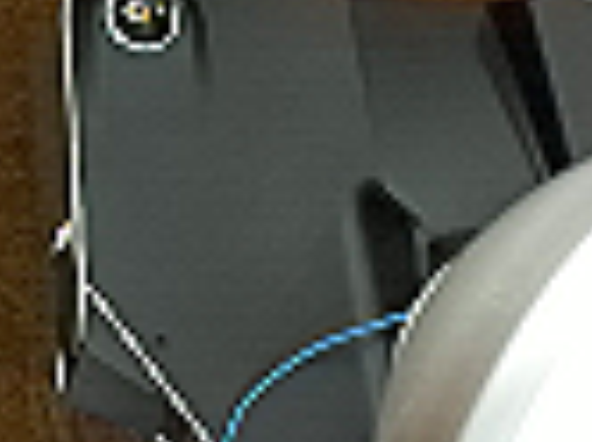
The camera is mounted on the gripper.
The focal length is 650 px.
Which object lies further away from the lens, the point at (567, 124) or the point at (131, 388)? The point at (567, 124).
distance from camera to the point at (210, 203) in centimetres? 44.6cm.
Can you measure the point at (559, 331) to the point at (567, 124) in centimetres? 47.7cm.
Has the point at (467, 295) got more than 9cm of space between it and the camera? Answer yes or no. Yes.
